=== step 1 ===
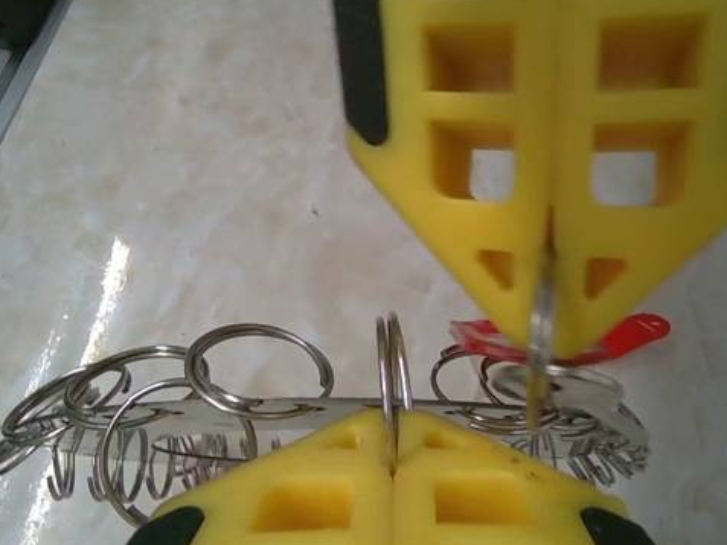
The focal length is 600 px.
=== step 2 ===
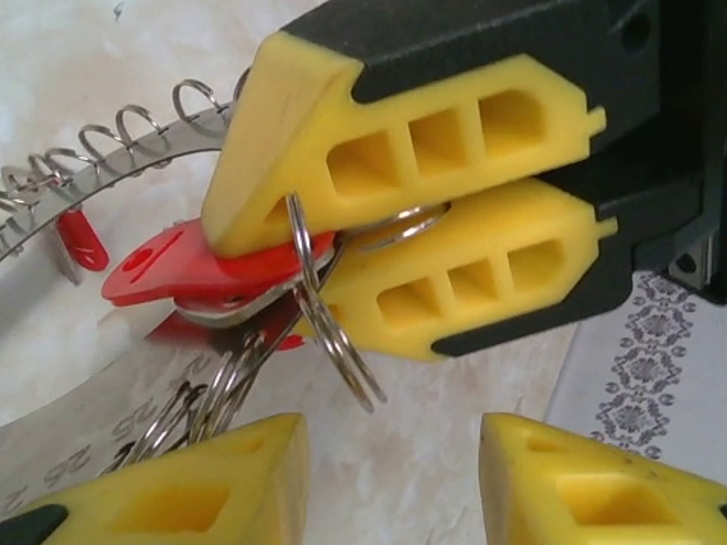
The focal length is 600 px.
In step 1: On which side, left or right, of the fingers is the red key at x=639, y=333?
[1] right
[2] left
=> 1
